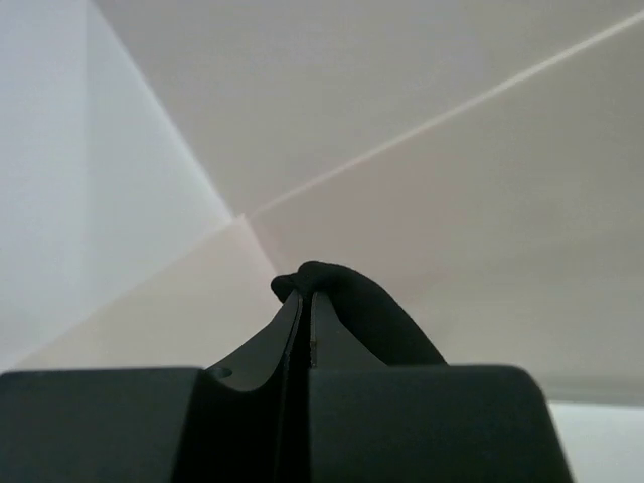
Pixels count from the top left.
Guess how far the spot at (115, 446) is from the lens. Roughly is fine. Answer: 0.03 metres
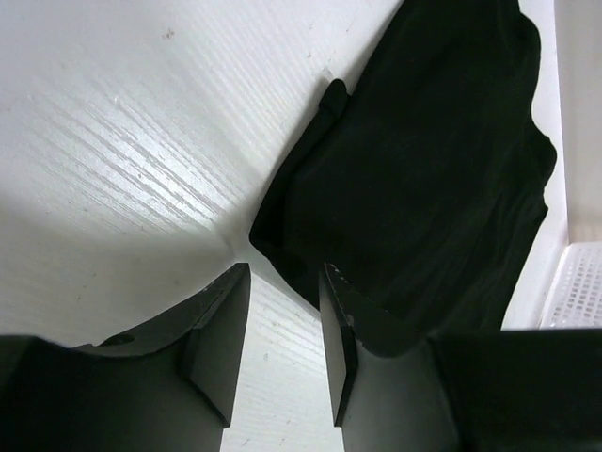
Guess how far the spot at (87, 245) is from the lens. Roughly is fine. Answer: 0.12 metres
